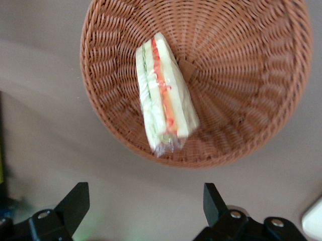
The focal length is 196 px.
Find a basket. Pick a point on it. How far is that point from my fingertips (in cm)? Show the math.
Where the fingertips would meet: at (147, 185), depth ≈ 16.3 cm
Basket: at (241, 75), depth ≈ 27.8 cm
Ahead = object depth - fingertip depth = 27.8 - 16.3 = 11.5 cm
Right of the fingertips ≈ 12.6 cm
Down from the fingertips ≈ -12.1 cm
Straight-line distance = √(ahead² + right² + down²) = √(11.5² + 12.6² + (-12.1)²) = 20.9 cm
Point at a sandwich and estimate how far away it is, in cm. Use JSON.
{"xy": [163, 101], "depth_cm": 22.3}
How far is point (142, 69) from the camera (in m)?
0.251
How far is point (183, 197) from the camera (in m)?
0.411
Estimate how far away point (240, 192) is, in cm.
37.7
